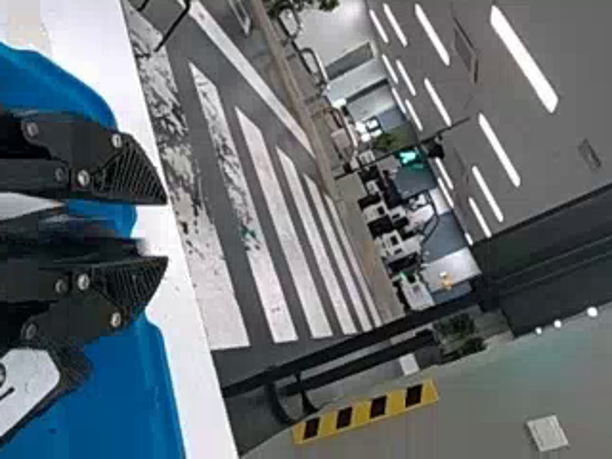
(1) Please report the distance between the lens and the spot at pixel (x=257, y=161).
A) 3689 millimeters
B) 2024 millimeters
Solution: A
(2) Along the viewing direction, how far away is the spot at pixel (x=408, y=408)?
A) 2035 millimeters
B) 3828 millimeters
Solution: A
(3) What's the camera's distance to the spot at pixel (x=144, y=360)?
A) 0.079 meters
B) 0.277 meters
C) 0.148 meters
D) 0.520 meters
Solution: B
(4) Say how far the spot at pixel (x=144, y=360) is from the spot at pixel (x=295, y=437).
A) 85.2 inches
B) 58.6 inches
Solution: A
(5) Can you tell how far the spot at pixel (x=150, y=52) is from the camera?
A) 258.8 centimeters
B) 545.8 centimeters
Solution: A
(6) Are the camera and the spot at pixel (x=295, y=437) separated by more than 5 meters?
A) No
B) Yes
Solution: A
